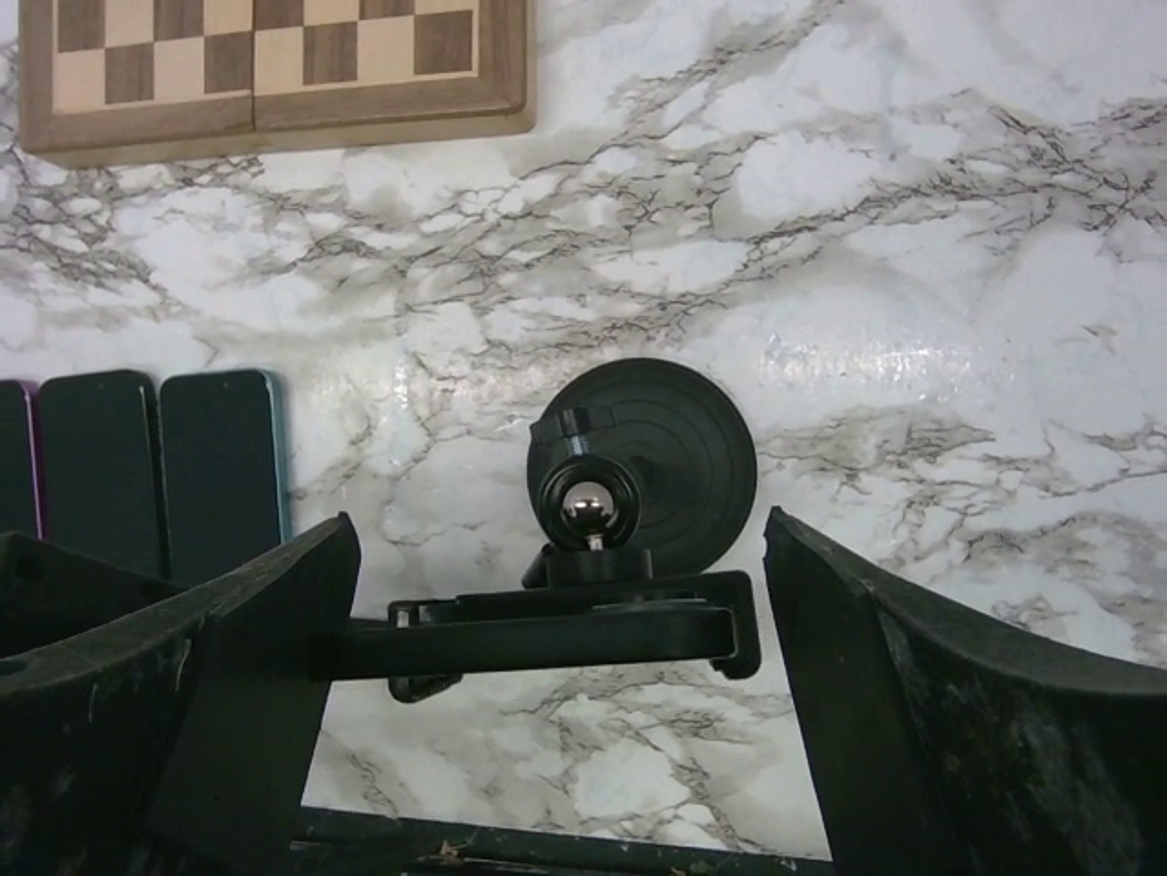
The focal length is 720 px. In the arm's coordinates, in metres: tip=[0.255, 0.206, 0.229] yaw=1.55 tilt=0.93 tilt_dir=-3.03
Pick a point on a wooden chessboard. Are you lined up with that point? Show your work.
Wooden chessboard: pixel (128, 81)
Going straight down, the gripper lands at: (651, 503)
Error right in the image ≈ -0.273 m
Error up in the image ≈ 0.228 m
Image right, in the arm's axes = (cos(yaw), sin(yaw)) = (cos(1.55), sin(1.55)) = (0.021, 1.000)
Image up, in the arm's axes = (-sin(yaw), cos(yaw)) = (-1.000, 0.021)
Move = error right × image right + error up × image up = -0.273 × (0.021, 1.000) + 0.228 × (-1.000, 0.021) = (-0.234, -0.268) m
Target = tip + move = (0.255, 0.206) + (-0.234, -0.268) = (0.021, -0.062) m
Length of the move = √((-0.234)² + (-0.268)²) = 0.356 m
Lined up (within 0.02 m)? 0.356 ≥ 0.02, so no
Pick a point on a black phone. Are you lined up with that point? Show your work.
Black phone: pixel (19, 437)
Going straight down, the gripper lands at: (651, 503)
Error right in the image ≈ -0.361 m
Error up in the image ≈ 0.041 m
Image right, in the arm's axes = (cos(yaw), sin(yaw)) = (cos(1.55), sin(1.55)) = (0.021, 1.000)
Image up, in the arm's axes = (-sin(yaw), cos(yaw)) = (-1.000, 0.021)
Move = error right × image right + error up × image up = -0.361 × (0.021, 1.000) + 0.041 × (-1.000, 0.021) = (-0.049, -0.360) m
Target = tip + move = (0.255, 0.206) + (-0.049, -0.360) = (0.206, -0.154) m
Length of the move = √((-0.049)² + (-0.360)²) = 0.363 m
Lined up (within 0.02 m)? 0.363 ≥ 0.02, so no
